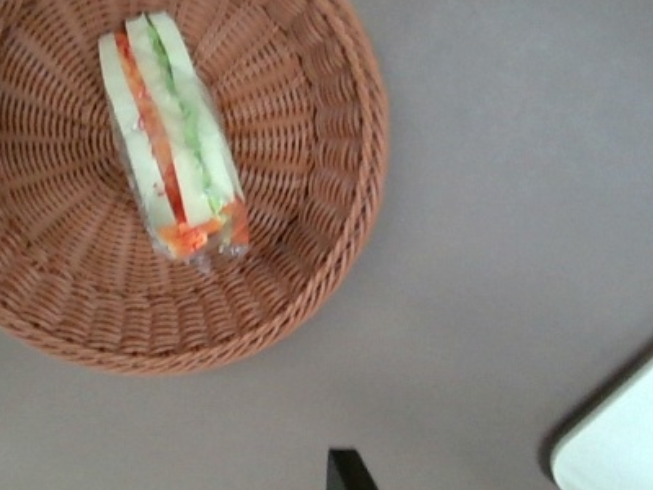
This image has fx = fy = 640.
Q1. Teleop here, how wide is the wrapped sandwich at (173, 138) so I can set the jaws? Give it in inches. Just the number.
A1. 2.1

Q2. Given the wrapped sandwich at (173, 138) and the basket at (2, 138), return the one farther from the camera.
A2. basket

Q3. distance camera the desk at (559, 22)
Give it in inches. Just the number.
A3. 15.3

